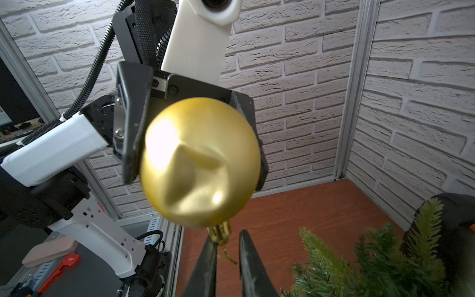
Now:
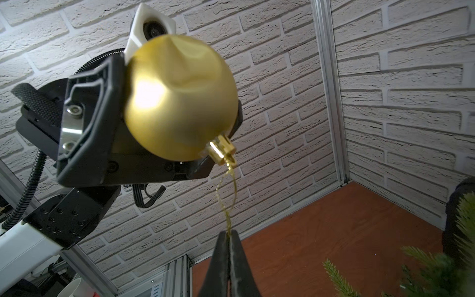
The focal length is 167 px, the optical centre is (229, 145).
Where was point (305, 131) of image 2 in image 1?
[316, 121]
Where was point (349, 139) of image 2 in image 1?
[356, 140]
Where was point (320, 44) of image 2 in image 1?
[358, 35]
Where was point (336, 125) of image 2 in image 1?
[347, 123]
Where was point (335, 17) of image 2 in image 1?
[383, 10]
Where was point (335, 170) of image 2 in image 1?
[333, 165]
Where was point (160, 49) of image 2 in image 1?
moved
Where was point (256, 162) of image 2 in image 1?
[262, 138]
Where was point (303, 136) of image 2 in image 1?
[313, 125]
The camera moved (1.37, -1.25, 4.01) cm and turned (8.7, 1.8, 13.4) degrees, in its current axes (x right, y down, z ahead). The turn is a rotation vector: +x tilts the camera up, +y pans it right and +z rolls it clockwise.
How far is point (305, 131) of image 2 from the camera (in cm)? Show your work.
Match in image 1: (316, 121)
Lens distortion: small
Corrected for the turn = (316, 121) rotated by (-8.7, -1.8, -13.4) degrees = (303, 128)
Shift in y = 128 - 131 = -3 px, too small to triangulate
Depth: about 65.5 cm
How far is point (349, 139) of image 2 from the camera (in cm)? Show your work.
Match in image 1: (356, 140)
Lens distortion: small
Corrected for the turn = (356, 140) rotated by (-8.7, -1.8, -13.4) degrees = (346, 137)
Shift in x = 346 - 349 = -3 px, too small to triangulate
Depth: about 63.5 cm
